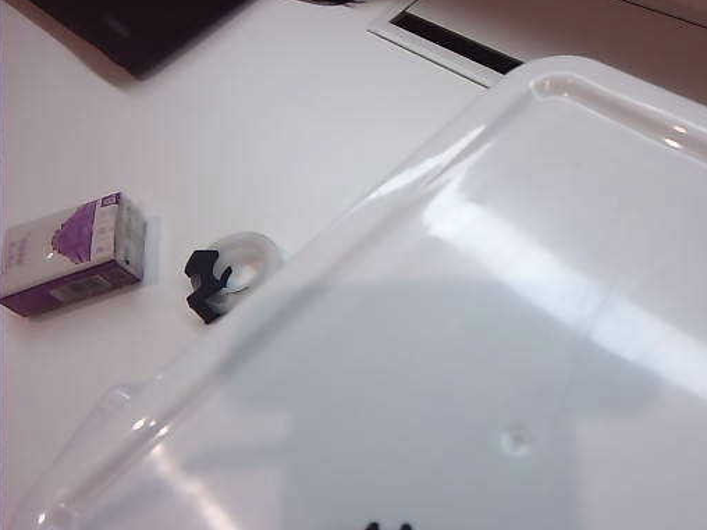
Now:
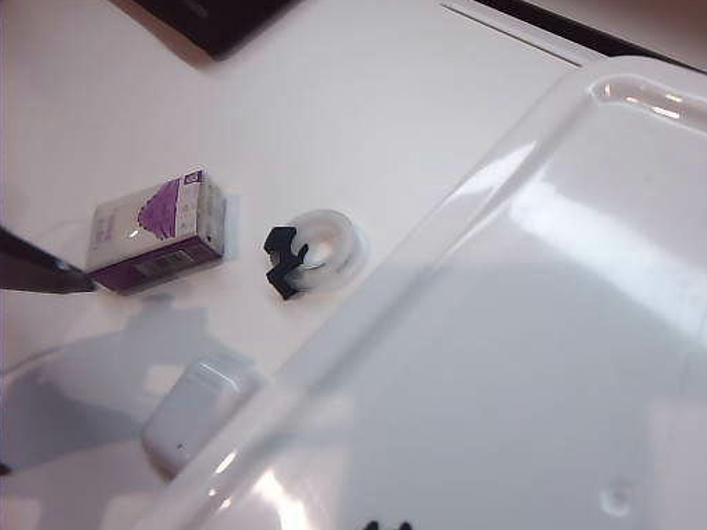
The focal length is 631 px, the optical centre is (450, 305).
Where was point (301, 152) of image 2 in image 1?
[224, 174]
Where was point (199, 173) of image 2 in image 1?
[117, 195]
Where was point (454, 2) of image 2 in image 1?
[380, 27]
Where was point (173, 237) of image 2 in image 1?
[89, 261]
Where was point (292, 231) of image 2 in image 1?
[215, 254]
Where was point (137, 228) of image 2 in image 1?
[50, 252]
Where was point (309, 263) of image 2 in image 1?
[232, 286]
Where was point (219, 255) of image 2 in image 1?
[138, 279]
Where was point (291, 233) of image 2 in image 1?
[213, 255]
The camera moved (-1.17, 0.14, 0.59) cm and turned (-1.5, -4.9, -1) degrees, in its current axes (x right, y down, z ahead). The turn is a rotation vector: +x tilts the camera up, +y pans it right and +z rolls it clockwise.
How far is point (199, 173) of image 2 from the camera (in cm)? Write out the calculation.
Match in image 1: (117, 195)
Lens distortion: small
Corrected for the turn = (117, 195) rotated by (1.5, 4.9, 1) degrees = (184, 177)
Shift in x = 184 - 199 = -15 px
Pixels from centre = 184 - 450 = -266 px
Depth = (focal length × move right - pixels from centre × move ahead) / shift = (631 × (-1.17) - (-266) × 0.59) / (-15) = (-738.27 - (-156.94)) / (-15) = -581.33 / (-15) = 38.8 cm
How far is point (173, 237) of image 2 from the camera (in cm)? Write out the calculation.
Match in image 1: (89, 261)
Lens distortion: small
Corrected for the turn = (89, 261) rotated by (1.5, 4.9, 1) degrees = (158, 241)
Shift in x = 158 - 173 = -15 px
Pixels from centre = 158 - 450 = -292 px
Depth = (focal length × move right - pixels from centre × move ahead) / shift = (631 × (-1.17) - (-292) × 0.59) / (-15) = (-738.27 - (-172.28)) / (-15) = -565.99 / (-15) = 37.7 cm
